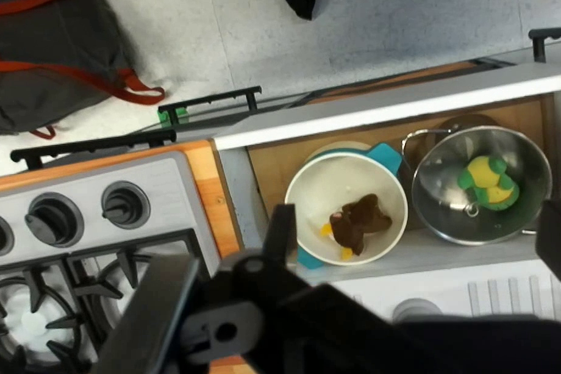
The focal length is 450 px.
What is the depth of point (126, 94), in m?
1.01
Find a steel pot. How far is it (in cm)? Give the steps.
Position in the image: (469, 224)
Edges: (411, 190), (551, 180)
Size in the image = sqrt((551 - 411)^2 + (190 - 180)^2) = 140 px
Physical size: about 13.8 cm
Depth = focal length * physical size / size in the image = 450 * 13.8 / 140 = 44.4 cm
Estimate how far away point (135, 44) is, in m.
1.05
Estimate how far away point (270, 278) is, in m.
0.11
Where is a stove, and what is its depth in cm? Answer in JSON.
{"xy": [65, 237], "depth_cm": 45.5}
